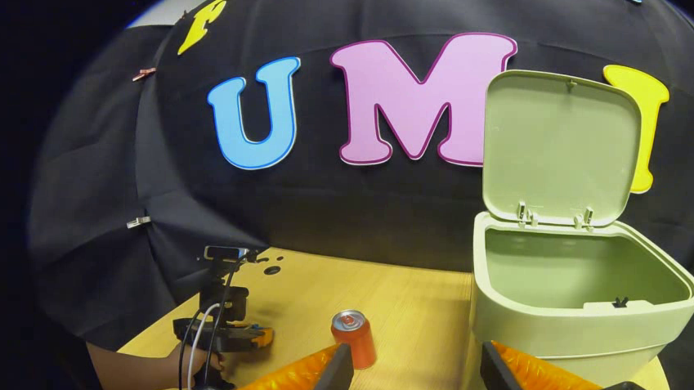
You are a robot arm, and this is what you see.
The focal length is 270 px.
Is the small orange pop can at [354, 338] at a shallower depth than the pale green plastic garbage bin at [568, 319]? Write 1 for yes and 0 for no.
0
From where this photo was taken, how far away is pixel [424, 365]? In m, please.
0.332 m
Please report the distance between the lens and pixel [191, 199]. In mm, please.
865 mm
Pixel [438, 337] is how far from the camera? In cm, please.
39.5 cm
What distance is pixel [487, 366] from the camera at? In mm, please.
92 mm
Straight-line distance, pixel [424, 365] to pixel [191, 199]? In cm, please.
94.3 cm
